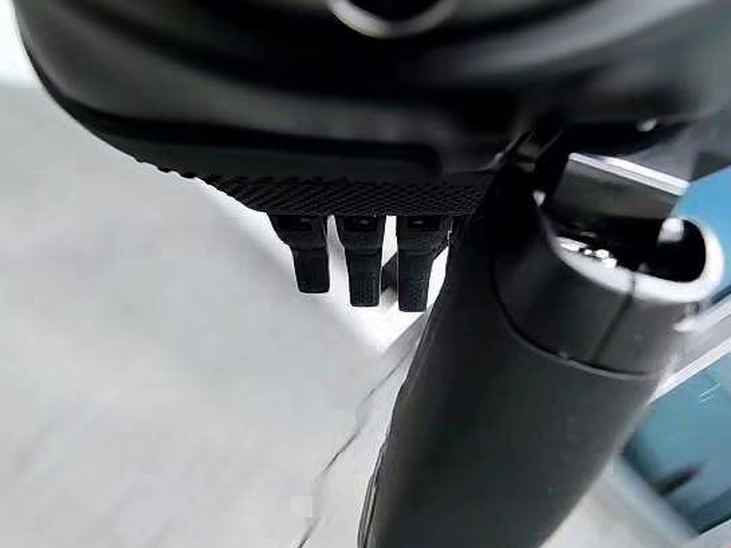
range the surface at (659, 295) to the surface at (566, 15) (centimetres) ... 4
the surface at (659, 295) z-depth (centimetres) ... 6
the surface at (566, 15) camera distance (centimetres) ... 5
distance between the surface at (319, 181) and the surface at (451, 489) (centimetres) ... 7
